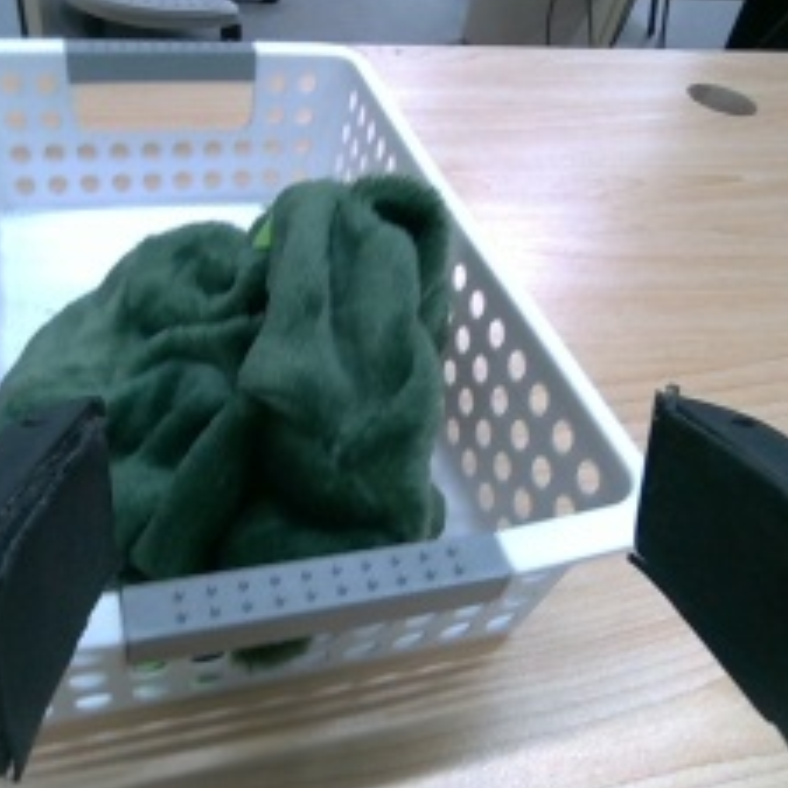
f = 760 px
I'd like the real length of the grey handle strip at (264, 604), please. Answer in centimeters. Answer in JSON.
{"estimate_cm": 8.1}
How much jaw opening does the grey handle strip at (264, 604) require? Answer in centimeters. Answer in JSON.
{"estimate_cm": 1.5}
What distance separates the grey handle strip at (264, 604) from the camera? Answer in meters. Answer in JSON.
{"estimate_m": 0.150}
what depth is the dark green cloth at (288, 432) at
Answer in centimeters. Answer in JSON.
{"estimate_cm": 17.5}
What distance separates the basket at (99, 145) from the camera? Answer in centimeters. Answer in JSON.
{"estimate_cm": 33.6}
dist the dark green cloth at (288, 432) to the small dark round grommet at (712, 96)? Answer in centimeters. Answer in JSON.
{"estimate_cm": 52.2}
